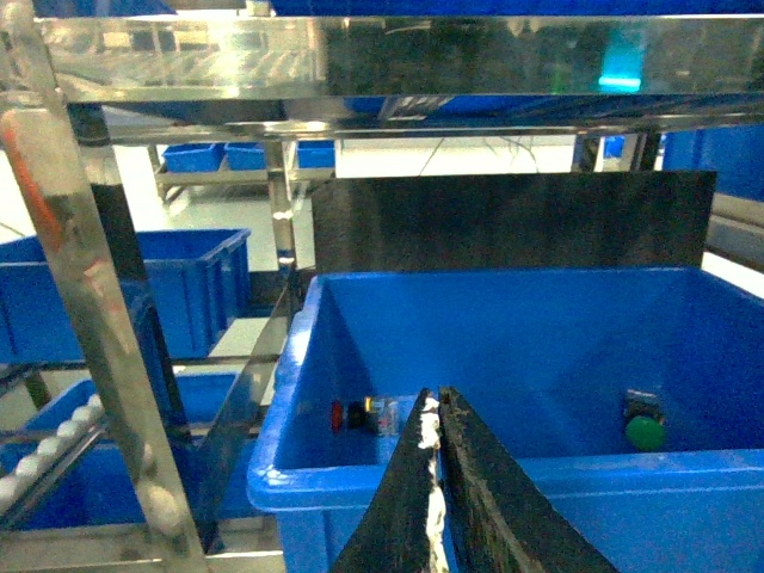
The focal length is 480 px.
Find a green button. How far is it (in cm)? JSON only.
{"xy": [645, 424], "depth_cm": 50.9}
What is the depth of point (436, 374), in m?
0.608
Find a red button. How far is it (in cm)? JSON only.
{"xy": [338, 416], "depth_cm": 53.8}
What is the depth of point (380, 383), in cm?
60.7
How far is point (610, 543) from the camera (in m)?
0.288
